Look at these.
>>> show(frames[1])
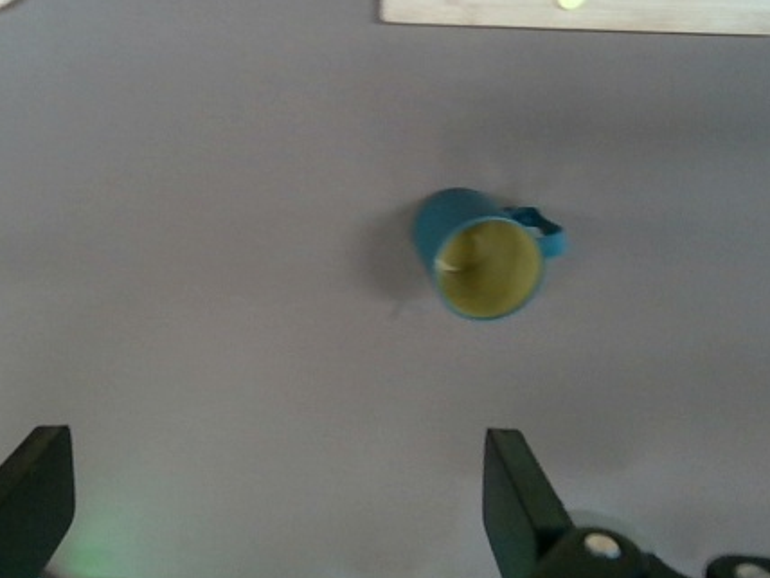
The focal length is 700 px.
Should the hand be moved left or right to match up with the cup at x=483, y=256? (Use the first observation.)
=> right
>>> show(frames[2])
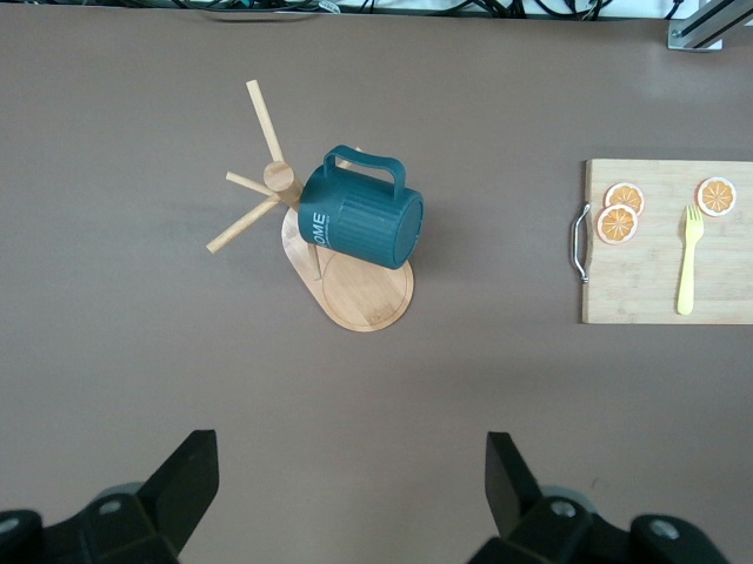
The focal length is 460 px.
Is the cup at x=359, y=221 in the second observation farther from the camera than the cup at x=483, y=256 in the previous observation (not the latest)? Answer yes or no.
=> no
